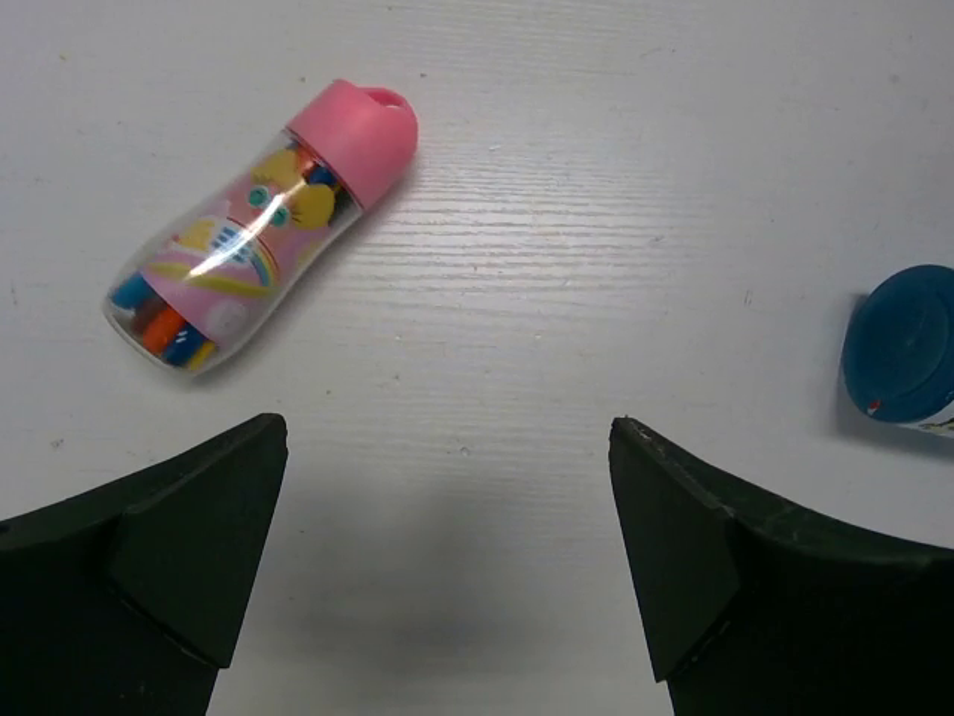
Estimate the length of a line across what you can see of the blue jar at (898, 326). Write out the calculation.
Physical size ≈ 6.0 cm
Edges: (898, 273), (898, 424)
Apparent size = 424 - 273 = 151 px
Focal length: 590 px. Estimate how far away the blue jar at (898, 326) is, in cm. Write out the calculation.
Distance = focal length · physical size / apparent size = 590 · 6.0 / 151 = 23.4 cm
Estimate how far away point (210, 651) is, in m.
0.109
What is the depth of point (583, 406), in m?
0.255
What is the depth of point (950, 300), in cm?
21.2
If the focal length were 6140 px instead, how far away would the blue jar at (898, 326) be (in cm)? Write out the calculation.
Distance = focal length · physical size / apparent size = 6140 · 6.0 / 151 = 244.0 cm
